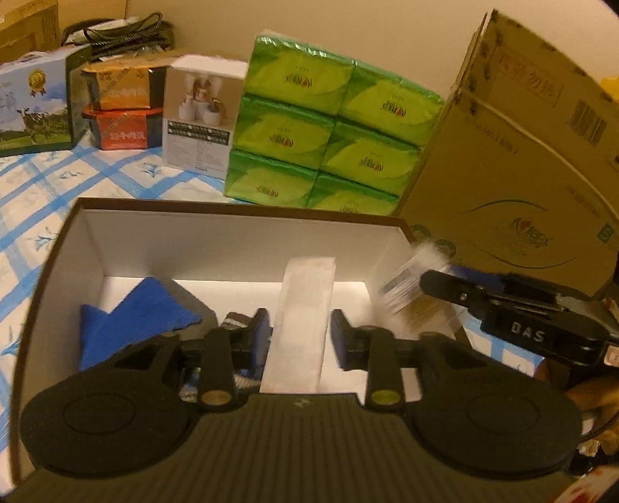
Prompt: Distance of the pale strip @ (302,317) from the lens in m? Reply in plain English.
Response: Maybe 0.146 metres.

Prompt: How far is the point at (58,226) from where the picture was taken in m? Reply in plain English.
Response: Somewhere near 0.303 metres.

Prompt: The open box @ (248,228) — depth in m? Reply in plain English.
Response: The open box @ (248,228) sits about 0.272 metres away.

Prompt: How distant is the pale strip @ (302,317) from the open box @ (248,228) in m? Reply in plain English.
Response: Just about 0.146 metres.

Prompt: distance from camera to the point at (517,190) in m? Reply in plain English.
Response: I'd say 0.306 metres.

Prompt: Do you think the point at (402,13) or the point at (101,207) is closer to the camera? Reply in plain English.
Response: The point at (101,207), it seems.

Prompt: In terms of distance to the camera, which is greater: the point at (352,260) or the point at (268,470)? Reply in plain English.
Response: That's the point at (352,260).

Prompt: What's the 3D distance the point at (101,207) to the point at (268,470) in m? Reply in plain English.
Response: 0.263 metres or so.

